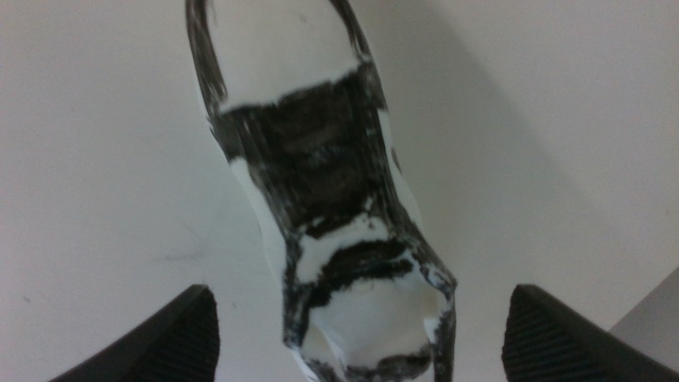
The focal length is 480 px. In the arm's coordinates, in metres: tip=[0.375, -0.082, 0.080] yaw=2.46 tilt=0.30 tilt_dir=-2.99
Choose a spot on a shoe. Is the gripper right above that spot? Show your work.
Shoe: at (338, 212)
Spot straight below the gripper: (362, 322)
Gap right in the image ≈ -0.006 m
Gap up in the image ≈ 0.028 m
Image right, in the arm's axes = (cos(yaw), sin(yaw)) = (cos(2.46), sin(2.46)) = (-0.777, 0.630)
Image up, in the arm's axes = (-sin(yaw), cos(yaw)) = (-0.630, -0.777)
Move = gap right * image right + gap up * image up = -0.006 * (-0.777, 0.630) + 0.028 * (-0.630, -0.777) = (-0.013, -0.026) m
Target = tip + move = (0.375, -0.082) + (-0.013, -0.026) = (0.362, -0.108) m
Distance to move = sqrt((-0.013)^2 + (-0.026)^2) = 0.029 m
Lined up (within 0.02 m)? 0.029 >= 0.02, so no
